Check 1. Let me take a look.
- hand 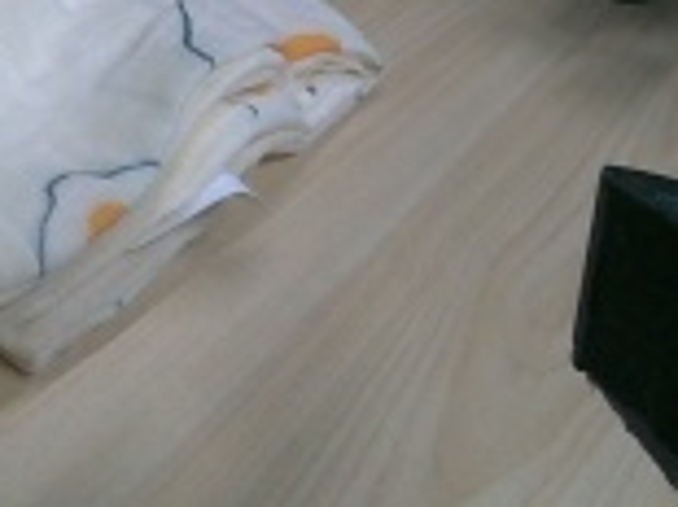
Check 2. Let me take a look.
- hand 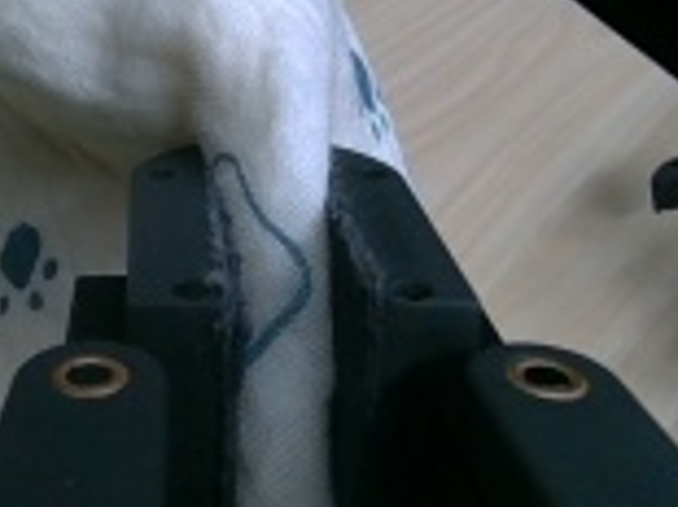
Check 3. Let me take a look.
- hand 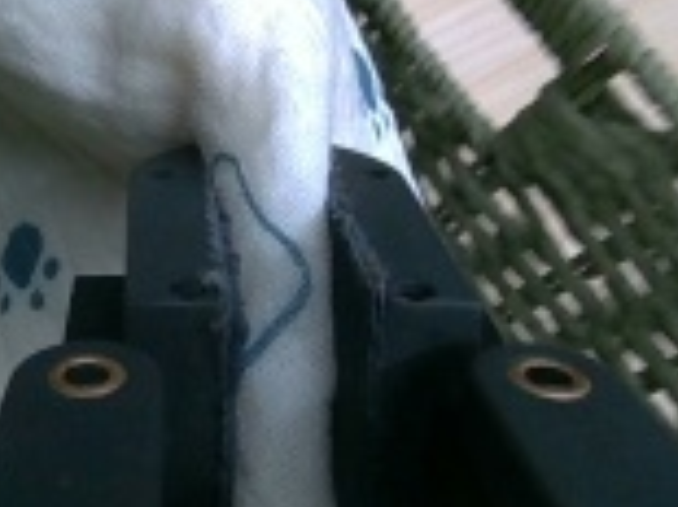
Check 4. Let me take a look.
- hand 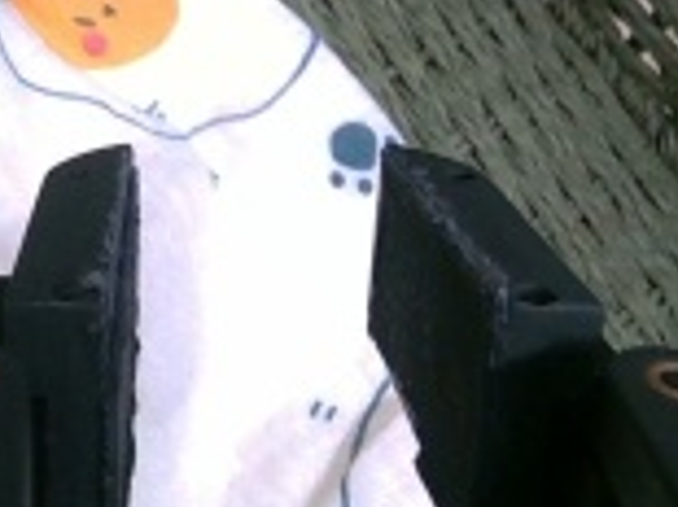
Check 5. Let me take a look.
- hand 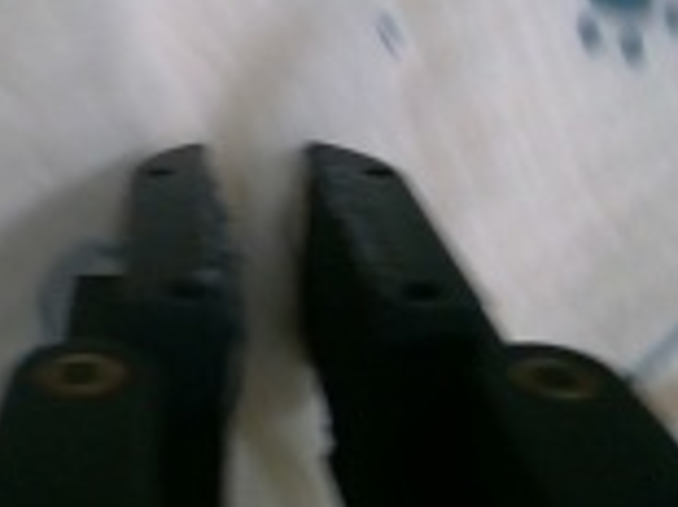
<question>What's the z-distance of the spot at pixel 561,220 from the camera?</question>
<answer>11.0 cm</answer>
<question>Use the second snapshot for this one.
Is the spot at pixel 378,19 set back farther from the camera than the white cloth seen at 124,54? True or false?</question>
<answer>true</answer>
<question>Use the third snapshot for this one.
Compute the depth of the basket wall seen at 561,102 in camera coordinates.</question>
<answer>19.8 cm</answer>
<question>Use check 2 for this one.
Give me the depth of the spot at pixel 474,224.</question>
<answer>40.8 cm</answer>
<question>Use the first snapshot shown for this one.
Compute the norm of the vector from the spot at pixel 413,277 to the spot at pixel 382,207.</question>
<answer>1.9 cm</answer>
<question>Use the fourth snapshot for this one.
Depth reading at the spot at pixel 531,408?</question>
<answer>8.1 cm</answer>
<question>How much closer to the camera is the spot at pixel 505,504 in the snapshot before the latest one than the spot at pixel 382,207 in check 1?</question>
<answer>12.6 cm</answer>
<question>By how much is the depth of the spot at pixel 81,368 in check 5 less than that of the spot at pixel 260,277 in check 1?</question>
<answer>10.8 cm</answer>
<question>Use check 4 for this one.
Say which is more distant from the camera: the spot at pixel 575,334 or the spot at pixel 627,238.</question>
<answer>the spot at pixel 627,238</answer>
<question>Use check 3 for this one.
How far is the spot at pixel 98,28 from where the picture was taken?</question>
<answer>10.1 cm</answer>
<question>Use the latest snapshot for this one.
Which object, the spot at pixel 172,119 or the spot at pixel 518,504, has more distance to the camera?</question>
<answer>the spot at pixel 172,119</answer>
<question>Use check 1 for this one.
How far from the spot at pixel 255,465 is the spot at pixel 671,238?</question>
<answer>8.3 cm</answer>
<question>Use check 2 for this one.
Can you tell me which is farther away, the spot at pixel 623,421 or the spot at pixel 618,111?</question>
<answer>the spot at pixel 618,111</answer>
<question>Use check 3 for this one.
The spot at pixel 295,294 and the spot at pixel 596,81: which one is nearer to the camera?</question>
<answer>the spot at pixel 295,294</answer>
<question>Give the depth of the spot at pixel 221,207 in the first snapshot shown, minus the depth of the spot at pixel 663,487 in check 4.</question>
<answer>11.9 cm</answer>
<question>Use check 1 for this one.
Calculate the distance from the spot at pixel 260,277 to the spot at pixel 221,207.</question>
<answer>1.7 cm</answer>
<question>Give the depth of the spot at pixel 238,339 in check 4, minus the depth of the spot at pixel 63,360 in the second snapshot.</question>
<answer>9.4 cm</answer>
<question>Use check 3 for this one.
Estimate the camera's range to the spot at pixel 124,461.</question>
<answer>6.2 cm</answer>
